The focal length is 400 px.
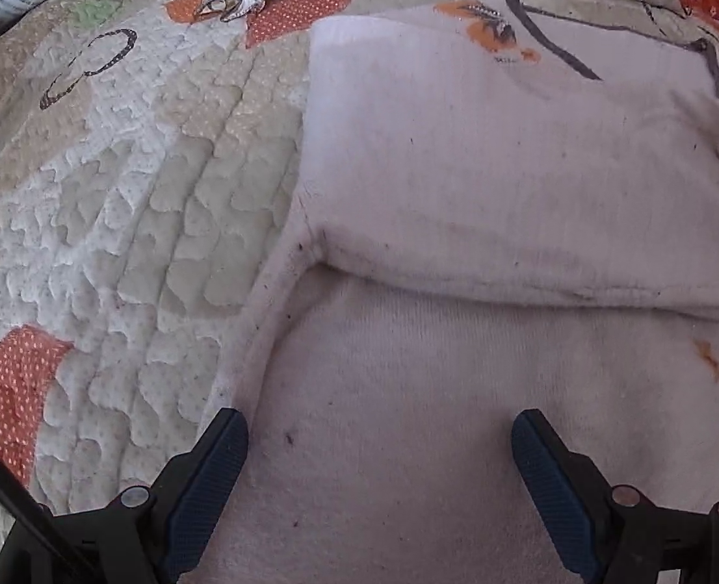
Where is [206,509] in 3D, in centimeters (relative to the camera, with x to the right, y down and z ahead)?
(-3.7, 5.1, 7.9)

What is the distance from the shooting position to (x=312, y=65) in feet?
0.646

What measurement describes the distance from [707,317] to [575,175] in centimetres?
8.5

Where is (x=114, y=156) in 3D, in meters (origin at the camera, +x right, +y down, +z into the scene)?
(-0.146, -0.081, 0.196)

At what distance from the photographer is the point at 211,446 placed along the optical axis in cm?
9.1

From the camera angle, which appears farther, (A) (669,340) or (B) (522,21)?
(B) (522,21)

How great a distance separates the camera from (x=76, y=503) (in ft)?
0.359

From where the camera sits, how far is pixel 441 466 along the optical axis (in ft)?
0.374

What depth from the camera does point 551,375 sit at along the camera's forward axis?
0.123 metres

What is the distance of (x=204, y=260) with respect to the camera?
0.528ft

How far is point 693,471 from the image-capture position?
9.4 centimetres

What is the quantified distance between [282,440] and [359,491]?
3.0 cm

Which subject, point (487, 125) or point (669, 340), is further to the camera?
point (487, 125)

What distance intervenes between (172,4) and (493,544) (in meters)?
0.477

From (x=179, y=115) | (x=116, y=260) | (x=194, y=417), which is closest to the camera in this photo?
(x=194, y=417)

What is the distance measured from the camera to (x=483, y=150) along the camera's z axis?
0.518 ft

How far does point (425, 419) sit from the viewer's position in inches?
4.82

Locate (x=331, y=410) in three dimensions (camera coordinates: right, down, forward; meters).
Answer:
(-0.009, 0.039, 0.127)

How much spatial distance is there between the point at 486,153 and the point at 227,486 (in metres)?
0.156

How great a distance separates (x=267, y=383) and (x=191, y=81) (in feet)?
0.680

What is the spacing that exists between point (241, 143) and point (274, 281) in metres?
0.098

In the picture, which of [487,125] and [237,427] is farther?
[487,125]

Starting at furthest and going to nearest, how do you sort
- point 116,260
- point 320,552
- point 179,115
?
point 179,115 > point 116,260 > point 320,552
